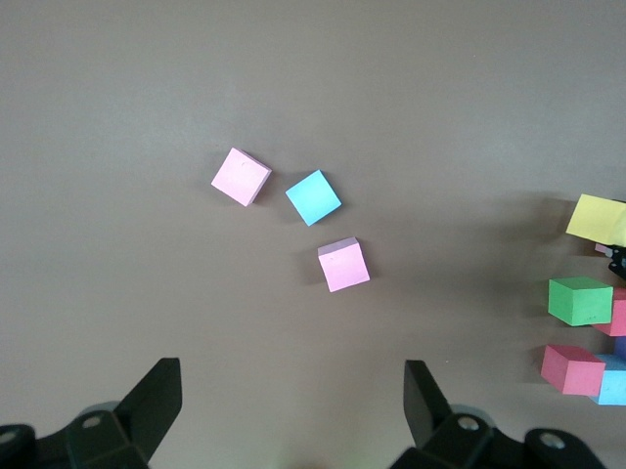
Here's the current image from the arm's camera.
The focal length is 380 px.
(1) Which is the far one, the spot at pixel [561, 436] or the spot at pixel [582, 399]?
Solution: spot at pixel [582, 399]
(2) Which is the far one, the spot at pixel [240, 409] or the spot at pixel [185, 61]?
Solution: spot at pixel [240, 409]
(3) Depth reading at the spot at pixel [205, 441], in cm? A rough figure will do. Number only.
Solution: 69
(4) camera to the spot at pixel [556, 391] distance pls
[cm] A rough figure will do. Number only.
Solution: 68
